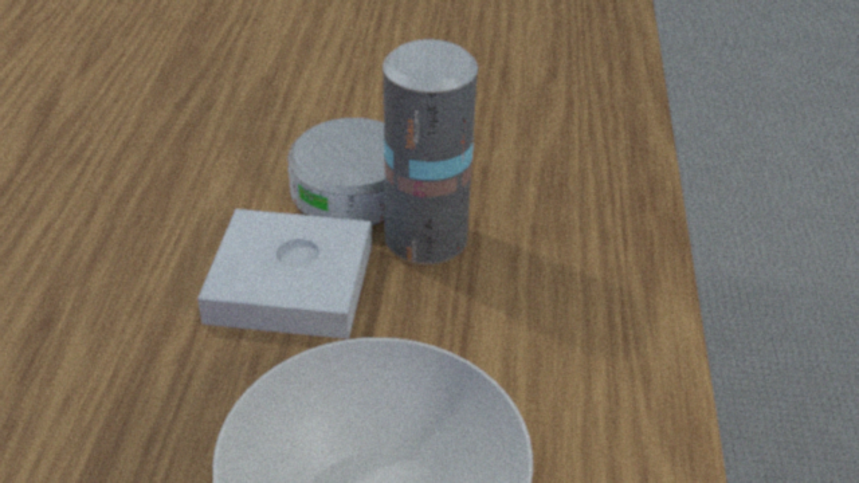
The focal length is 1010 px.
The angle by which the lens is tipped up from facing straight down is 49 deg.
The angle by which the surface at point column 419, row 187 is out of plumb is 0 deg.
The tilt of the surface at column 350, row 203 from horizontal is 90 deg.
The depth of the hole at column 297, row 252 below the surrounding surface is 0.5 cm.
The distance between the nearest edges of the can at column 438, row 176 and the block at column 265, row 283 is 0.9 cm.
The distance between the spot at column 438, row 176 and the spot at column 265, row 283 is 11.9 cm.
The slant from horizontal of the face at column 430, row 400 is 55 deg.
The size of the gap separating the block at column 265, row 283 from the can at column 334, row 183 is 1.1 cm.
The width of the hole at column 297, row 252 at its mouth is 2.6 cm.
